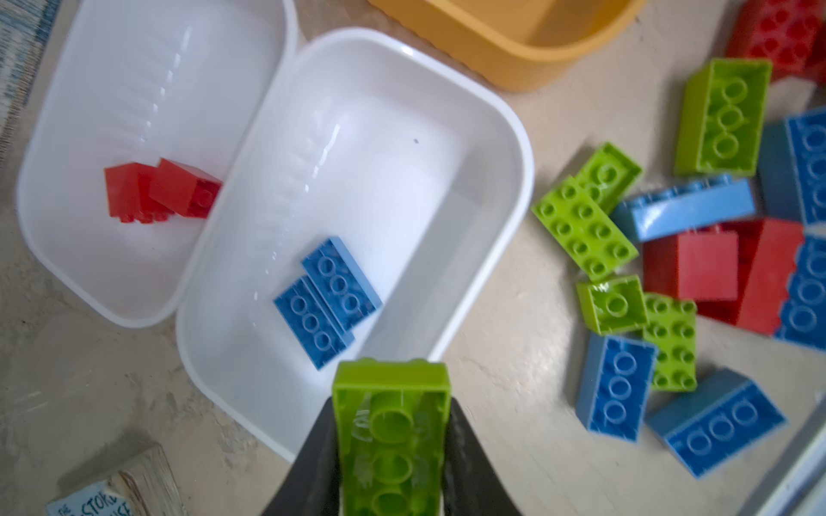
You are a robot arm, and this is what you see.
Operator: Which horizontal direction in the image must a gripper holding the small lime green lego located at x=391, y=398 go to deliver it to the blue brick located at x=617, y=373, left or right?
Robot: right
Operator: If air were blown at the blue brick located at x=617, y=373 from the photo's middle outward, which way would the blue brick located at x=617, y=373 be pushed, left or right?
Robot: right
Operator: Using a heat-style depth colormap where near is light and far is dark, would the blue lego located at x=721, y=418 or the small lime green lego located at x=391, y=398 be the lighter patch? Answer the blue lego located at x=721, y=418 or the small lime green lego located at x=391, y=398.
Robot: the small lime green lego
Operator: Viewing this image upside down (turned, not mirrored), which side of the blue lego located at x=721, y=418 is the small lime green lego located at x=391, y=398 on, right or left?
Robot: right
